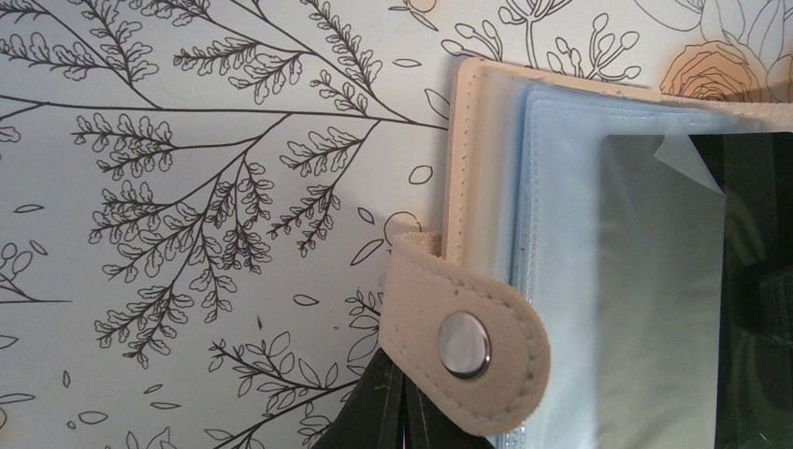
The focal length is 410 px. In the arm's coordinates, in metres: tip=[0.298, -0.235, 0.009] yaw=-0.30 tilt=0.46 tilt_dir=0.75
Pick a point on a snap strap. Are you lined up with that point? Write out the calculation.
Snap strap: at (465, 343)
Going straight down, the gripper lands at: (404, 367)
Error right in the image ≈ 0.001 m
Error up in the image ≈ 0.018 m
Image right, in the arm's axes = (cos(yaw), sin(yaw)) = (cos(-0.30), sin(-0.30)) = (0.955, -0.296)
Image up, in the arm's axes = (-sin(yaw), cos(yaw)) = (0.296, 0.955)
Move = error right · image right + error up · image up = 0.001 · (0.955, -0.296) + 0.018 · (0.296, 0.955) = (0.006, 0.017) m
New position = tip + move = (0.298, -0.235) + (0.006, 0.017) = (0.304, -0.218) m
Distance to move = √(0.006² + 0.017²) = 0.018 m
Lined up (within 0.02 m)? 0.018 < 0.02, so yes
